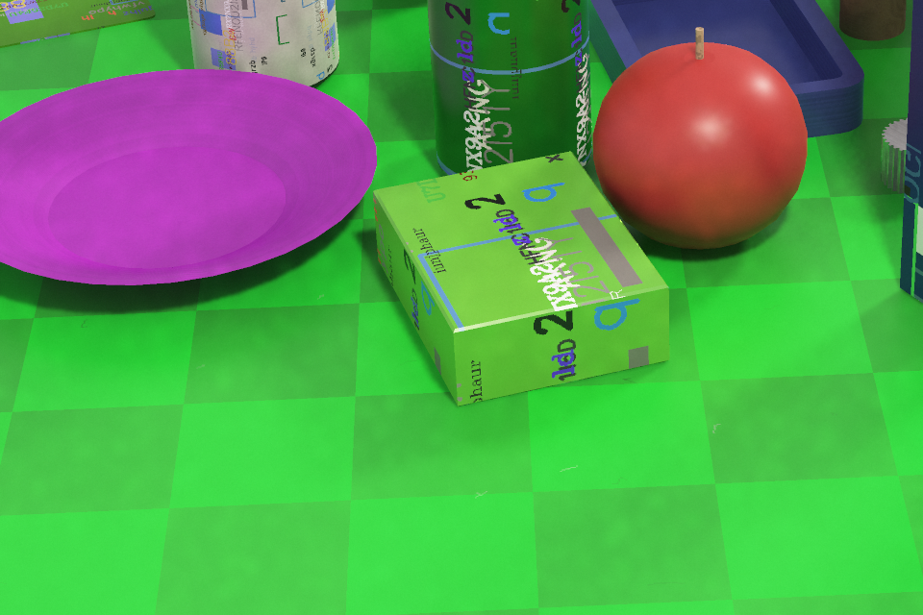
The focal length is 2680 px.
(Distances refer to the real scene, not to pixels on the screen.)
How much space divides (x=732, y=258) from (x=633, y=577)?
16.6cm

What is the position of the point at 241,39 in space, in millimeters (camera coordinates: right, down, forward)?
(-78, -95, 947)

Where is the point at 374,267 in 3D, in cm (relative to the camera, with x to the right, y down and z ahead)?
(-2.8, -1.3, 86.6)

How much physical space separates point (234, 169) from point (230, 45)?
0.185 feet

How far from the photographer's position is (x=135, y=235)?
883 millimetres

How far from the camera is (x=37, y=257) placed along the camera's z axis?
85.7cm

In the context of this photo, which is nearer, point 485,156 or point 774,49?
point 485,156

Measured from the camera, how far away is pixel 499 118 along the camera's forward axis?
87.8 centimetres

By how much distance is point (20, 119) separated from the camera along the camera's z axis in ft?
3.040

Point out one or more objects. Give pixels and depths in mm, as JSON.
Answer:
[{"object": "box", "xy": [520, 278], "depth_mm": 805}]

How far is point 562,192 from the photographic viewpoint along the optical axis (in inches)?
33.30

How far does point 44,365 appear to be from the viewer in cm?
82.8

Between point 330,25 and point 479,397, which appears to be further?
point 330,25

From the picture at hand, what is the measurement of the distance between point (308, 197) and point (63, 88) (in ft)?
0.458

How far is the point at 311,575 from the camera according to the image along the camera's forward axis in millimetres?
734

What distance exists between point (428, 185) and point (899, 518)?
0.650 ft

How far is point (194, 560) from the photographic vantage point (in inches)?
29.21

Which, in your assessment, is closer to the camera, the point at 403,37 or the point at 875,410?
the point at 875,410
